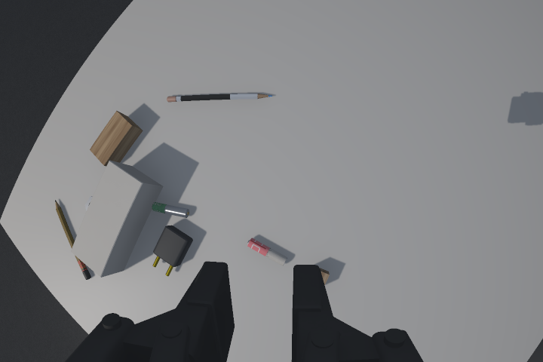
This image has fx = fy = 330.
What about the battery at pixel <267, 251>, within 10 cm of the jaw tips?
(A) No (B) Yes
A
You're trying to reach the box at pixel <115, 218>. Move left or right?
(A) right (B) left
B
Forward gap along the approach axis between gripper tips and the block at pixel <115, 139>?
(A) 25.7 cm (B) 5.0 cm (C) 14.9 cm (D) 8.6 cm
A
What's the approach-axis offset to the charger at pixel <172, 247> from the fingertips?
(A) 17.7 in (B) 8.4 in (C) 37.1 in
B
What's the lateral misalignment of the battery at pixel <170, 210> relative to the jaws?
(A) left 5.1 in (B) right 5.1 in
A
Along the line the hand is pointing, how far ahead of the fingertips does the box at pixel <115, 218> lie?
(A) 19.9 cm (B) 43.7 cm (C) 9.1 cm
A
